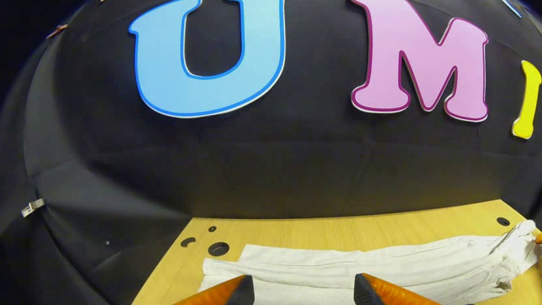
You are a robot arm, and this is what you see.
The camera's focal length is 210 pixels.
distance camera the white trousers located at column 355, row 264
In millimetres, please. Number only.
336
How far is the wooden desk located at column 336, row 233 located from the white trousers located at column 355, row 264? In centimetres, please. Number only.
12.3
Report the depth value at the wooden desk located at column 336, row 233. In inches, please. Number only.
17.9
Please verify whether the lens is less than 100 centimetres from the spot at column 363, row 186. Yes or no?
Yes.
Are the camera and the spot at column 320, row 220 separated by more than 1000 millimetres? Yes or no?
No.
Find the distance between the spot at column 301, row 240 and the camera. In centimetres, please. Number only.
44.7
